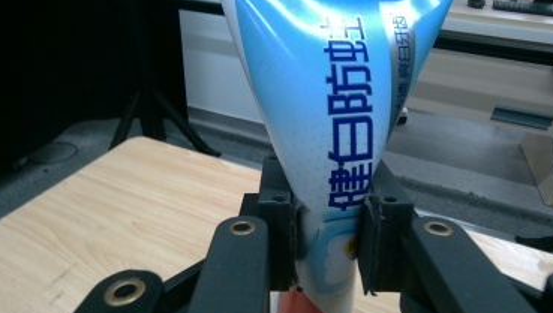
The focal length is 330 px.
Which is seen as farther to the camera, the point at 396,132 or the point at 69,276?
the point at 396,132

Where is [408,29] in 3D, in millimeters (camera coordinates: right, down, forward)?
(30, -28, 71)

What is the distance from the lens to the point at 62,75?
1.423 m

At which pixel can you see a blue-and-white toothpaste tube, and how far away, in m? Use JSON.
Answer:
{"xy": [333, 126], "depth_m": 0.073}

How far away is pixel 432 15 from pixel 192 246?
1.330 ft

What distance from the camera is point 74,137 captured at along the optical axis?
173.8 centimetres

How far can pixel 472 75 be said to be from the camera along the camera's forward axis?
4.142 feet

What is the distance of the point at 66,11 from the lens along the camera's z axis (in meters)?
1.343

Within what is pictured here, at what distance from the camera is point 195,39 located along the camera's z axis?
1.661 meters

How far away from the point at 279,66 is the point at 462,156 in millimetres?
1918

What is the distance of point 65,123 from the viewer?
4.987 feet

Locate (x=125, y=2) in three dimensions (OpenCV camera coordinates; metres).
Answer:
(-0.591, -0.605, 1.294)

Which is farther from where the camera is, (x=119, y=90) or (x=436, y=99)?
(x=119, y=90)

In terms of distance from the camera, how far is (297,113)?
73 millimetres

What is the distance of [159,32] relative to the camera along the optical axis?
1.462 m

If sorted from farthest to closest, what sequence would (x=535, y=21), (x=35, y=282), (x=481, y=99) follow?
(x=481, y=99) > (x=535, y=21) > (x=35, y=282)

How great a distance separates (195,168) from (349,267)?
1.633ft

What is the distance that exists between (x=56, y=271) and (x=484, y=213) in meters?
1.499
